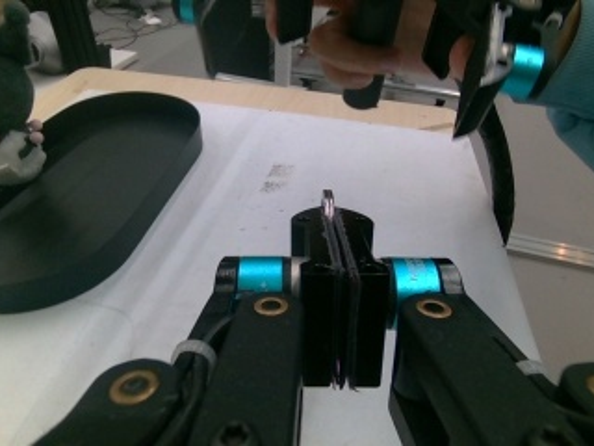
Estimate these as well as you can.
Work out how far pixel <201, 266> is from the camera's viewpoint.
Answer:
12.2 in or so.
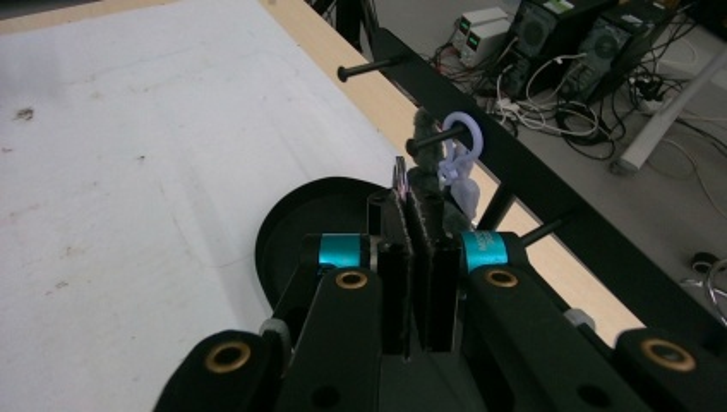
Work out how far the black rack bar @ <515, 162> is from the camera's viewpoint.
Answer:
7.1 in or so.
